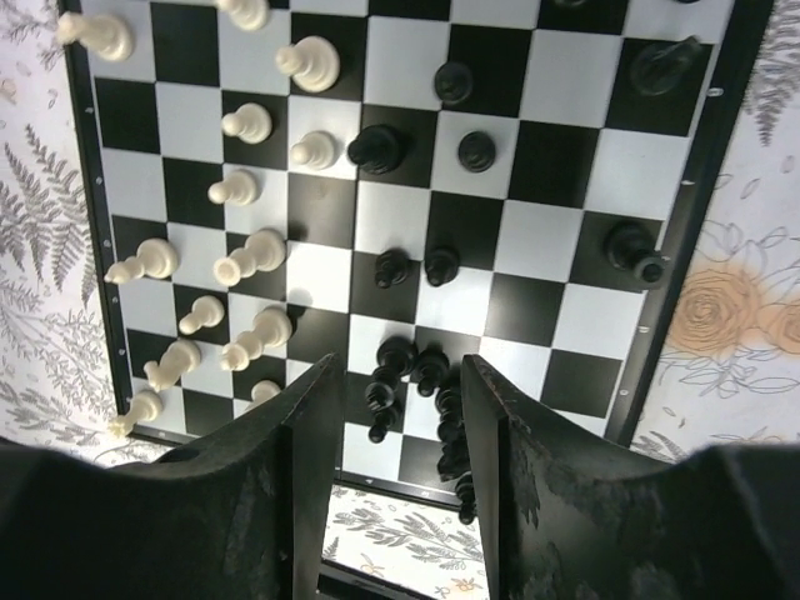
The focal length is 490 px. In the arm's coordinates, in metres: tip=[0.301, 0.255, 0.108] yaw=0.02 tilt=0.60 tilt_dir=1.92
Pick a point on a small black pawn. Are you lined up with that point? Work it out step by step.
Small black pawn: pixel (476, 149)
Spot straight below the gripper: (439, 295)
Gap right in the image ≈ 0.015 m
Gap up in the image ≈ 0.064 m
Image right, in the arm's axes = (cos(yaw), sin(yaw)) = (cos(0.02), sin(0.02)) = (1.000, 0.020)
Image up, in the arm's axes = (-sin(yaw), cos(yaw)) = (-0.020, 1.000)
Move = gap right · image right + gap up · image up = 0.015 · (1.000, 0.020) + 0.064 · (-0.020, 1.000) = (0.014, 0.064) m
New position = tip + move = (0.301, 0.255) + (0.014, 0.064) = (0.315, 0.319) m
Length of the move = √(0.014² + 0.064²) = 0.066 m
Lined up (within 0.02 m)? 0.066 ≥ 0.02, so no
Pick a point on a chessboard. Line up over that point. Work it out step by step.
Chessboard: pixel (593, 146)
Spot straight below the gripper: (439, 295)
Gap right in the image ≈ 0.060 m
Gap up in the image ≈ 0.065 m
Image right, in the arm's axes = (cos(yaw), sin(yaw)) = (cos(0.02), sin(0.02)) = (1.000, 0.020)
Image up, in the arm's axes = (-sin(yaw), cos(yaw)) = (-0.020, 1.000)
Move = gap right · image right + gap up · image up = 0.060 · (1.000, 0.020) + 0.065 · (-0.020, 1.000) = (0.059, 0.066) m
New position = tip + move = (0.301, 0.255) + (0.059, 0.066) = (0.360, 0.321) m
Length of the move = √(0.059² + 0.066²) = 0.089 m
Lined up before the move (within 0.02 m)? 0.089 ≥ 0.02, so no
